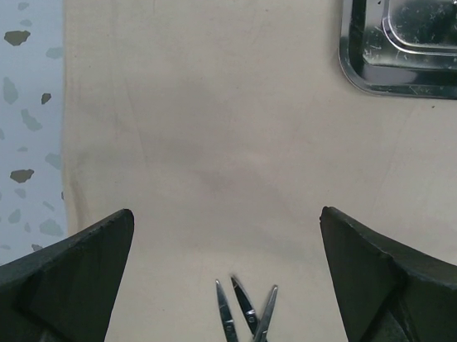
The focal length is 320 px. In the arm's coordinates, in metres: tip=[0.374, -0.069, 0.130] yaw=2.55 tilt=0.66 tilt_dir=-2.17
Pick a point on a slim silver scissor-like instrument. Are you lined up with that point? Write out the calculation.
Slim silver scissor-like instrument: at (259, 327)
Spot straight below the gripper: (232, 164)
Gap right in the image ≈ 0.024 m
Gap up in the image ≈ -0.152 m
Image right, in the arm's axes = (cos(yaw), sin(yaw)) = (cos(2.55), sin(2.55)) = (-0.830, 0.558)
Image up, in the arm's axes = (-sin(yaw), cos(yaw)) = (-0.558, -0.830)
Move = gap right × image right + gap up × image up = 0.024 × (-0.830, 0.558) + (-0.152) × (-0.558, -0.830) = (0.065, 0.140) m
Goal = tip + move = (0.374, -0.069) + (0.065, 0.140) = (0.439, 0.071) m
Distance to move = √(0.065² + 0.140²) = 0.154 m
Lined up (within 0.02 m)? 0.154 ≥ 0.02, so no
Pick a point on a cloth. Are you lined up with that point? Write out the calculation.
Cloth: at (217, 122)
Spot straight below the gripper: (232, 164)
Gap right in the image ≈ -0.012 m
Gap up in the image ≈ 0.033 m
Image right, in the arm's axes = (cos(yaw), sin(yaw)) = (cos(2.55), sin(2.55)) = (-0.830, 0.558)
Image up, in the arm's axes = (-sin(yaw), cos(yaw)) = (-0.558, -0.830)
Move = gap right × image right + gap up × image up = -0.012 × (-0.830, 0.558) + 0.033 × (-0.558, -0.830) = (-0.008, -0.034) m
Goal = tip + move = (0.374, -0.069) + (-0.008, -0.034) = (0.366, -0.103) m
Distance to move = √((-0.008)² + (-0.034)²) = 0.035 m
Lined up (within 0.02 m)? 0.035 ≥ 0.02, so no
